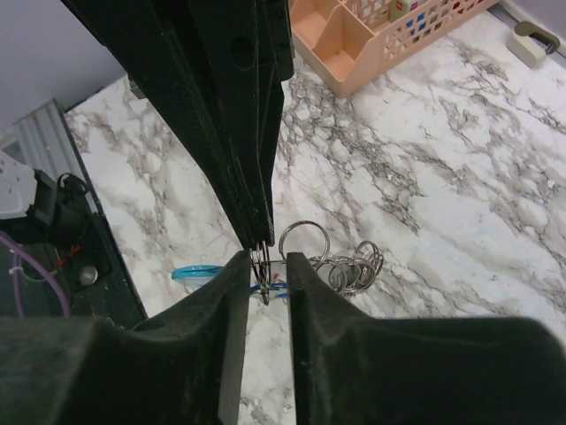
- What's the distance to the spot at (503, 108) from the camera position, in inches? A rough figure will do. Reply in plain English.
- From where the picture was taken, the spot at (503, 108) is about 20 inches away.
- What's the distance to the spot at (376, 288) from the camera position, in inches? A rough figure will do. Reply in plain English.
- From where the picture was taken, the spot at (376, 288) is about 18 inches away.
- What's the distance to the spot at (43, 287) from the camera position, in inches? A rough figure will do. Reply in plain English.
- From where the picture was taken, the spot at (43, 287) is about 21 inches away.
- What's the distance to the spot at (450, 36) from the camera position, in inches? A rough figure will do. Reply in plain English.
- From where the picture was taken, the spot at (450, 36) is about 22 inches away.
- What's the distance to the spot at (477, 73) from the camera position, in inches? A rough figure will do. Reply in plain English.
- From where the picture was taken, the spot at (477, 73) is about 21 inches away.
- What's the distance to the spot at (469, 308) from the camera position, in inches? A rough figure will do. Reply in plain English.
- From where the picture was taken, the spot at (469, 308) is about 17 inches away.
